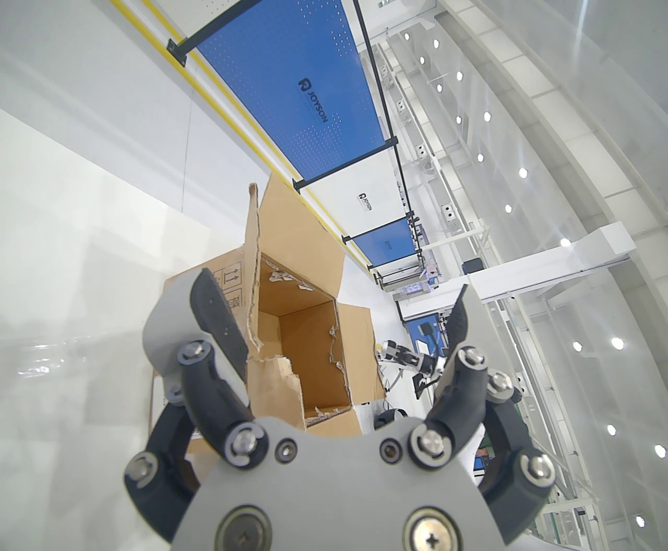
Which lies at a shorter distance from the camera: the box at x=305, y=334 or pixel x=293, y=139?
It's the box at x=305, y=334.
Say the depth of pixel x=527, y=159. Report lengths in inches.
Its depth is about 266.9 in.
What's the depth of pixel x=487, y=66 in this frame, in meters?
It's about 7.090 m away.
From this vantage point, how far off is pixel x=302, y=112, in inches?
Maybe 77.6 in.
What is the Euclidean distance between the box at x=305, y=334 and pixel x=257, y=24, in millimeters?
~1920 mm
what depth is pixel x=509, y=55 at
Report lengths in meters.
Estimated at 6.446 m.
